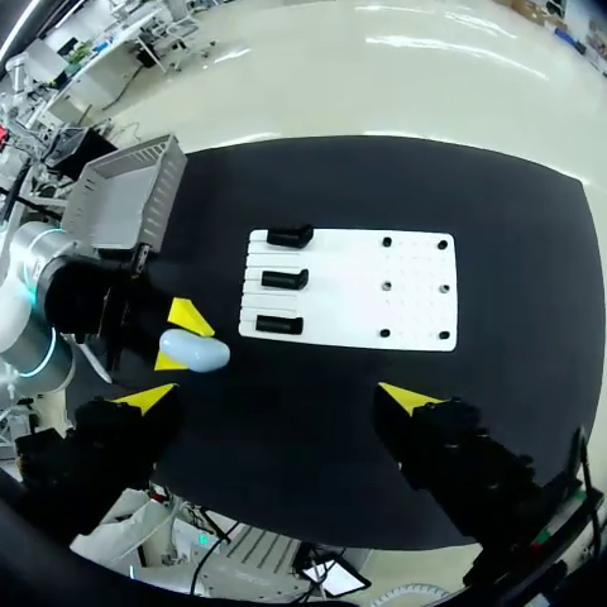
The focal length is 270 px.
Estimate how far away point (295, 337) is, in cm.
35.0
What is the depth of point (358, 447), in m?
0.305
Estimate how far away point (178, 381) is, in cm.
39.2
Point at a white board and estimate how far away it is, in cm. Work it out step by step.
Position in the image: (369, 290)
Endpoints: (347, 346), (353, 231)
Size in pixels = √((353 - 347)² + (346 - 231)²) = 115 px
True size ≈ 15.5 cm
Depth = focal length · true size / size in pixels = 270 · 15.5 / 115 = 36.4 cm
